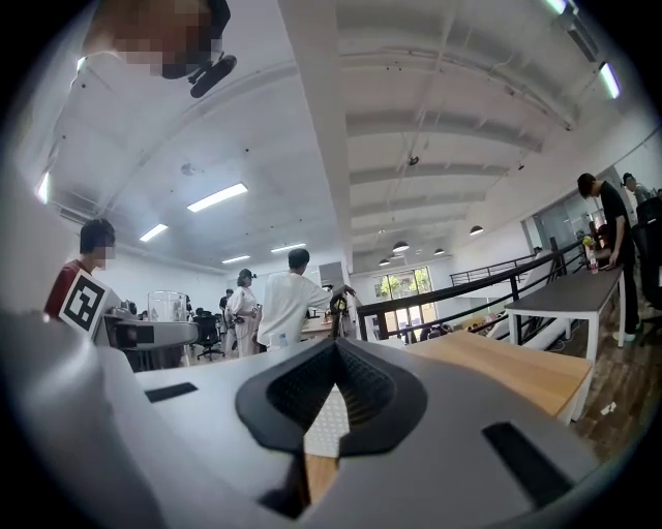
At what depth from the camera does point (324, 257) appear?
611.2 centimetres

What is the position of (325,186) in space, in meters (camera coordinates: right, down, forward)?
(-0.223, -1.819, 3.516)

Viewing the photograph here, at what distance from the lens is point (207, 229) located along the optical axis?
4139 millimetres

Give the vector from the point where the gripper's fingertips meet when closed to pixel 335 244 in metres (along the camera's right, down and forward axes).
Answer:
(0.047, -0.775, 6.041)

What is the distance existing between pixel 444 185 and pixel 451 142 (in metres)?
1.699

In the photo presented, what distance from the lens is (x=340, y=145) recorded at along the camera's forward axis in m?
0.971

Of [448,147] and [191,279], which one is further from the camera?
[191,279]

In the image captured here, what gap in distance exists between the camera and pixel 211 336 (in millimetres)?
2838

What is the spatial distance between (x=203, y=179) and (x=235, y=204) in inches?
41.74

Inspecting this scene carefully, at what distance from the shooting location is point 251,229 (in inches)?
189.52

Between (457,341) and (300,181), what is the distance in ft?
12.018

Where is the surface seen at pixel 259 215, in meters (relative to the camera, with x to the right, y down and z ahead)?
(-2.170, -1.357, 4.146)

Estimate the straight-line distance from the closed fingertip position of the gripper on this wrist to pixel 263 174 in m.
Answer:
3.542

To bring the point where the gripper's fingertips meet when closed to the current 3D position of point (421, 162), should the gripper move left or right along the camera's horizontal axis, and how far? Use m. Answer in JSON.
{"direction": "right", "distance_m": 2.047}

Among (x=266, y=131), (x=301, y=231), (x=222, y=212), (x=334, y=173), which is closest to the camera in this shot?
(x=334, y=173)

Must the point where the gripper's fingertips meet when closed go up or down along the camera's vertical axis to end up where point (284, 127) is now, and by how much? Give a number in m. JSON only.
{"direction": "up", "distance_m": 2.150}

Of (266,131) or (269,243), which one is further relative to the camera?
(269,243)

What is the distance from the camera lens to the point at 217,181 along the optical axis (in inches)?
101.10

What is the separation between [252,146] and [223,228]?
324.8 centimetres

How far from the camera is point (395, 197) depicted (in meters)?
4.357

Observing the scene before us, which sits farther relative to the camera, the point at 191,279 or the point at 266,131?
the point at 191,279

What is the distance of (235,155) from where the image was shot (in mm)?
2152

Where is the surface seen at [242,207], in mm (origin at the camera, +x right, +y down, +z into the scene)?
(-2386, -1439, 3596)

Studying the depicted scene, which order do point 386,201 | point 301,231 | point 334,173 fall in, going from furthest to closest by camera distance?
point 301,231 > point 386,201 > point 334,173

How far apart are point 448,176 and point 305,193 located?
148.65 inches

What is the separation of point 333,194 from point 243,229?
4339 mm

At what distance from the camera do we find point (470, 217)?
16.713ft
